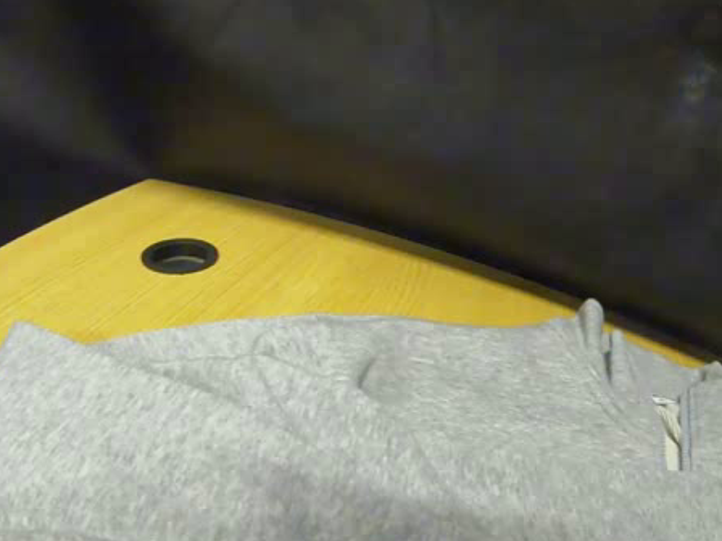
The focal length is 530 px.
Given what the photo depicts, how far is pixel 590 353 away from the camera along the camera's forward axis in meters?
0.285

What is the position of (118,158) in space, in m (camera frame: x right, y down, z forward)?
(-0.224, -0.133, 0.443)

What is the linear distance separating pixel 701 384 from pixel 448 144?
25.0 cm

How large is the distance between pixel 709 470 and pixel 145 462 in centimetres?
26.9

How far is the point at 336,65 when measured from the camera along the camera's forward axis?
1.138 feet

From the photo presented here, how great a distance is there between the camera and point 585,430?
0.225 meters

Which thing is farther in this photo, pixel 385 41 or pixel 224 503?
pixel 385 41

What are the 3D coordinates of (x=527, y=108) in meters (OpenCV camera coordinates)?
(0.106, -0.130, 0.322)

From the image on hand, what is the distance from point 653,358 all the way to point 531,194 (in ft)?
0.503

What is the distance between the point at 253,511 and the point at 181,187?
37.8cm

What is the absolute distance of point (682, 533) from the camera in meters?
0.165

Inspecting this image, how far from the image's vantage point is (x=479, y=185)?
14.15 inches

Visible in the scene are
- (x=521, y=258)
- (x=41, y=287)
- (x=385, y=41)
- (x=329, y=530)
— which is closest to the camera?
(x=329, y=530)

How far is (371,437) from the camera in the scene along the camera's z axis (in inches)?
7.39

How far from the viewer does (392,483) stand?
0.545ft

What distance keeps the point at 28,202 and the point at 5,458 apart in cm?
38.5

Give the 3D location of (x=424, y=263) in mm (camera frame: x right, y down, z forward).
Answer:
(48, -7, 391)

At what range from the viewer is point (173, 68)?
381mm

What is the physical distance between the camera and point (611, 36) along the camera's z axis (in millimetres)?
279

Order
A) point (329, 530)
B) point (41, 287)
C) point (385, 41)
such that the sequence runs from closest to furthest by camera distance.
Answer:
point (329, 530), point (41, 287), point (385, 41)

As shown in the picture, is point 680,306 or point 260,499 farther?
point 680,306

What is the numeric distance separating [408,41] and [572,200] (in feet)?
0.553

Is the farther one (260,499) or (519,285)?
(519,285)
